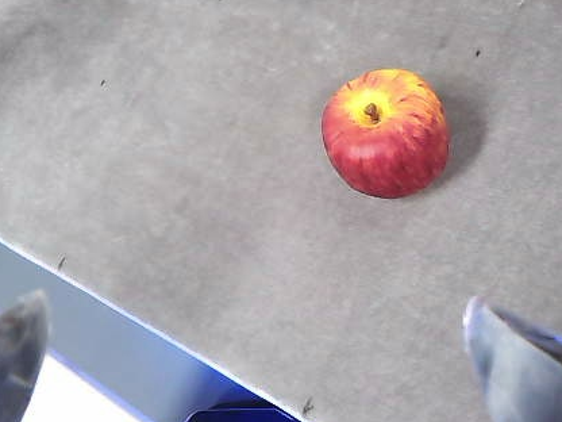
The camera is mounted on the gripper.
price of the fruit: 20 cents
Operator: quick check: the spot at pixel (x=27, y=57) or the spot at pixel (x=276, y=360) closer to cam?
Robot: The spot at pixel (x=276, y=360).
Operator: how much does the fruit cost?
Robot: 20 cents
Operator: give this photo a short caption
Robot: a red and yellow apple on a grey surface
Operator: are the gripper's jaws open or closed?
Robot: open
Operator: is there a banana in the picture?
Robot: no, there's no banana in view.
